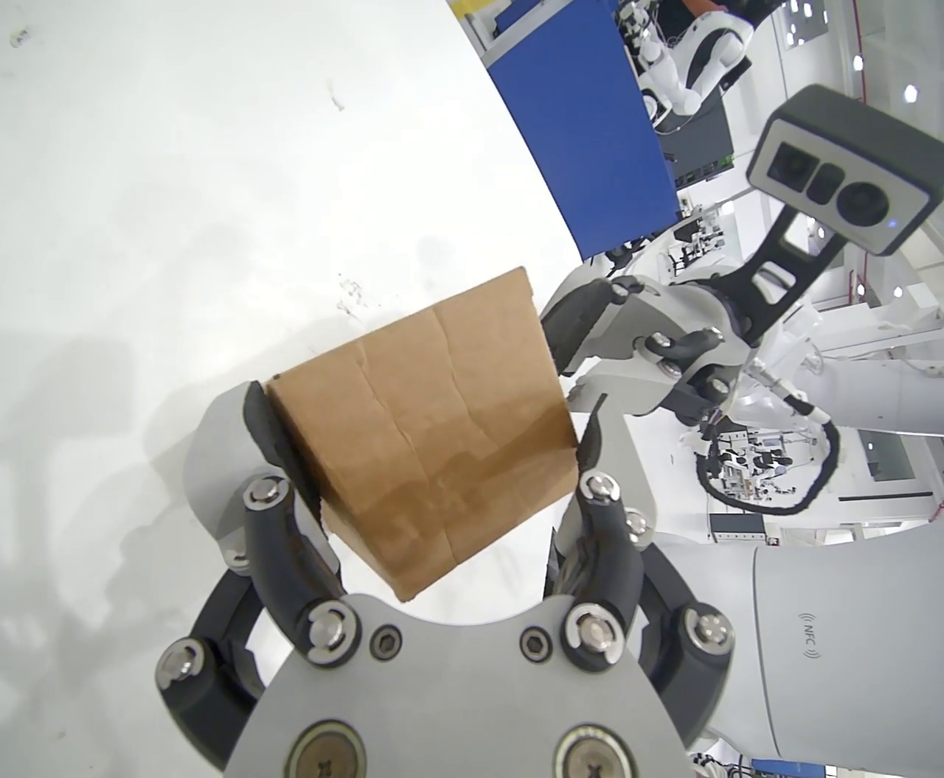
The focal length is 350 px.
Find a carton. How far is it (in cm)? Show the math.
Position in the image: (423, 417)
Opposite edges: (323, 496), (560, 388)
Size in the image = √((560 − 323)² + (496 − 388)²) = 260 px
Actual size ≈ 8.3 cm
Distance from the camera = focal length × actual size / size in the image = 350 × 8.3 / 260 = 11.2 cm
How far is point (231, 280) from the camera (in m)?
0.157
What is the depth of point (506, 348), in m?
0.112
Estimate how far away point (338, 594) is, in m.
0.069
